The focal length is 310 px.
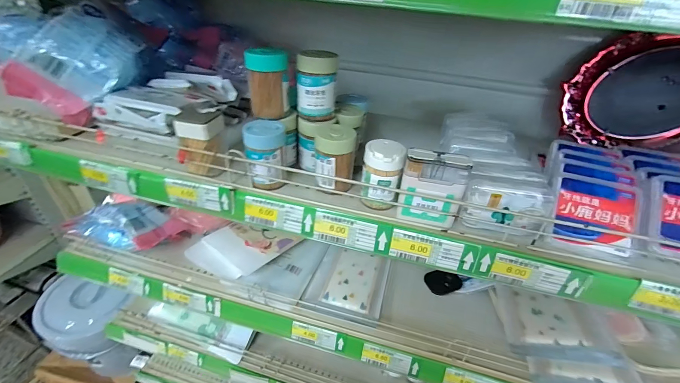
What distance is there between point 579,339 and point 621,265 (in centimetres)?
18.8

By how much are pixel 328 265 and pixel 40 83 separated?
0.539m

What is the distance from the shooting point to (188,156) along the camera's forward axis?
40.3cm

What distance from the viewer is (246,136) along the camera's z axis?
37.7cm

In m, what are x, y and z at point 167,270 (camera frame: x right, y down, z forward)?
(-0.329, 0.150, 0.593)

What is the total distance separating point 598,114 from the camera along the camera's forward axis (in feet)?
1.700

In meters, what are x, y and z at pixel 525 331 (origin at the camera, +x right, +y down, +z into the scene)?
(0.283, 0.214, 0.475)

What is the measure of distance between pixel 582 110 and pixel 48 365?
1.944 m

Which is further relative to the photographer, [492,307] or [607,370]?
[492,307]

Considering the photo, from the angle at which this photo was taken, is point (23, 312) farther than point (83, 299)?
Yes

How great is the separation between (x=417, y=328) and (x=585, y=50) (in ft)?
1.767

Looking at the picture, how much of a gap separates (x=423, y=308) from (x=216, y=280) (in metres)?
0.388

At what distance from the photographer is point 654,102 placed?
0.495 metres

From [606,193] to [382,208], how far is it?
0.794ft

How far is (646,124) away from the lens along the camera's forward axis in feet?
1.665

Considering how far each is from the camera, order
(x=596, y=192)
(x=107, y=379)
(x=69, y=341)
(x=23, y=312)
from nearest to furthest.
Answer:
(x=596, y=192) → (x=69, y=341) → (x=107, y=379) → (x=23, y=312)

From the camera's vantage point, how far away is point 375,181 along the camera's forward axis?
363mm

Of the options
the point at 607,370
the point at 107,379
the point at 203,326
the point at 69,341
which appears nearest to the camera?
the point at 607,370

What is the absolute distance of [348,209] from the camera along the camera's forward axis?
390mm

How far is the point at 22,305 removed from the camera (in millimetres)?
1480

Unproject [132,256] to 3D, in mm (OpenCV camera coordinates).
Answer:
(-409, 129, 613)

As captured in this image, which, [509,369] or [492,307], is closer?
[509,369]

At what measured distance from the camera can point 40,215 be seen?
1290 millimetres
